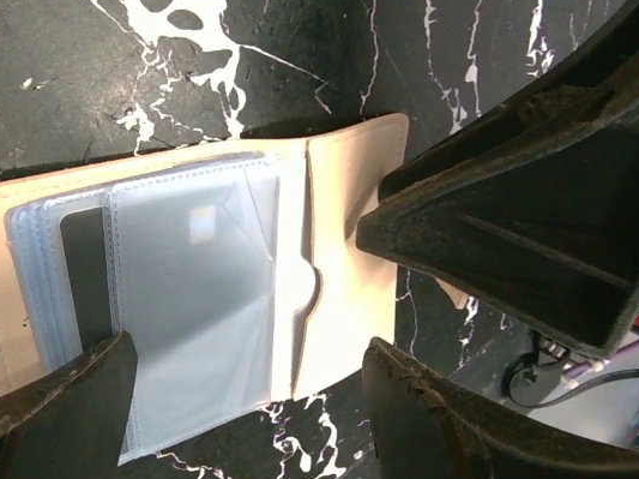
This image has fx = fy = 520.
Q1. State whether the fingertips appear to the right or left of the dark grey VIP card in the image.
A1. right

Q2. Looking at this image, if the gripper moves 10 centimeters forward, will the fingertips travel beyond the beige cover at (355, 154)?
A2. Yes.

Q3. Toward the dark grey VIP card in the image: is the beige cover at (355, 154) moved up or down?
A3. down

